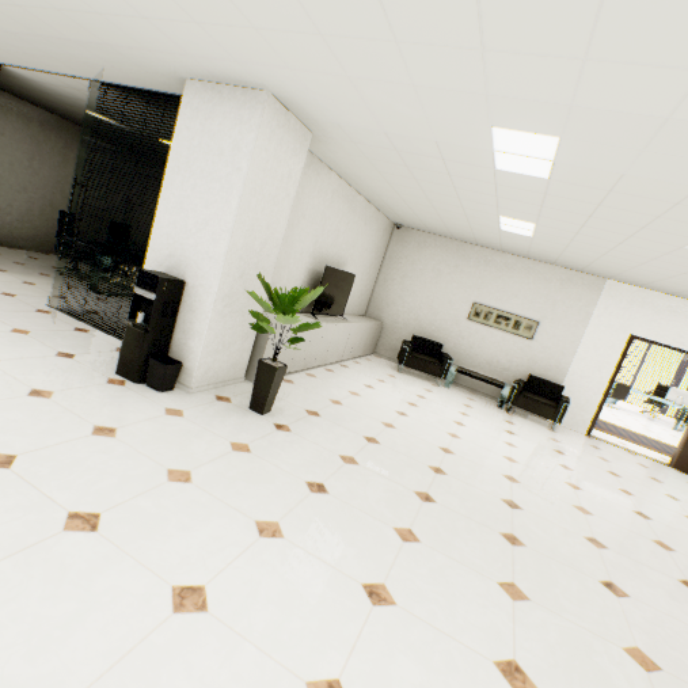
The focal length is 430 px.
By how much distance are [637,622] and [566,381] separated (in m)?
6.54

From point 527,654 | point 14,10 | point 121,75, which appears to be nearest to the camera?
point 527,654

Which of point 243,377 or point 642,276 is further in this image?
point 642,276

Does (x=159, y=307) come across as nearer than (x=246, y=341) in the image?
Yes

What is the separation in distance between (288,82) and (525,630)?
4262mm

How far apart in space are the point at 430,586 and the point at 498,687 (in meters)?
0.62

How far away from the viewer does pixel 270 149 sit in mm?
4268

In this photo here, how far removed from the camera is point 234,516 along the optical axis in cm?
271

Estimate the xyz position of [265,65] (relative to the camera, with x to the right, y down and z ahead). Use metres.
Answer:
(-0.63, -2.19, 3.40)

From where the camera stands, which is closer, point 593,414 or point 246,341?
point 246,341

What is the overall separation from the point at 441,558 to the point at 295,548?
3.57 ft

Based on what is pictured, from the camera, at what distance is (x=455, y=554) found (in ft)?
10.3

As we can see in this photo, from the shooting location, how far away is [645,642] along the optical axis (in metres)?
2.90

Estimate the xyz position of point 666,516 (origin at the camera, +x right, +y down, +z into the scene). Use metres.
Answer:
(3.93, 2.11, 5.57)

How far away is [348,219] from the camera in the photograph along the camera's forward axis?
24.9 feet

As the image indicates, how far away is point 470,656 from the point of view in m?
2.27

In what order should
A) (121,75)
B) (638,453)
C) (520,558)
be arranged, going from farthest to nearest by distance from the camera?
(638,453), (121,75), (520,558)

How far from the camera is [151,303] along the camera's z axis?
4.18m

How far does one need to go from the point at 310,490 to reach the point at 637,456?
7.77 meters

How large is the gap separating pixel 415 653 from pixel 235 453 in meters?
1.93

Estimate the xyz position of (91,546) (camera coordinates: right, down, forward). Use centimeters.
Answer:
(-127, 102, 210)

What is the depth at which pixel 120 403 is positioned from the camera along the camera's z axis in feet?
12.1

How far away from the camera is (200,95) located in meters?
4.20
